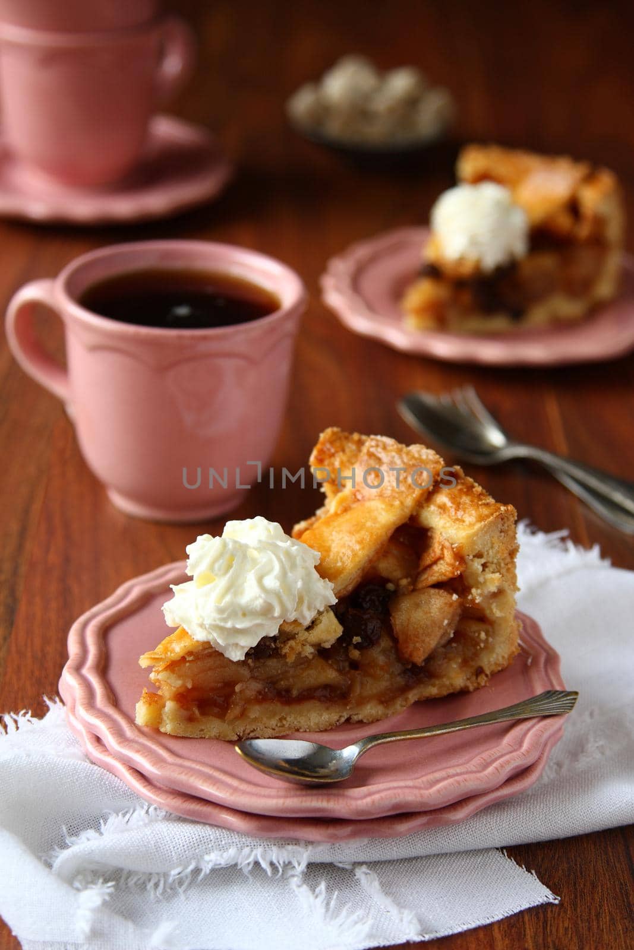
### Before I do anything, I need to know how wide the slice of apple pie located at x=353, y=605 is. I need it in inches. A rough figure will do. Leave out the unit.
3

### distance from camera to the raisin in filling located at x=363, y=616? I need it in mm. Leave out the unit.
553

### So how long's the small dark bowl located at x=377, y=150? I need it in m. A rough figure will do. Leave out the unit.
0.09

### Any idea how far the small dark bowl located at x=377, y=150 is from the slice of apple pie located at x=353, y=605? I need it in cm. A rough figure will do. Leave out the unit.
48

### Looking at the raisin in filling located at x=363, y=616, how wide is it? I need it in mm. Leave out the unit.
16

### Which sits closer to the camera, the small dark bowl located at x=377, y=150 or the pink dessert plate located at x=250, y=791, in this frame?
pink dessert plate

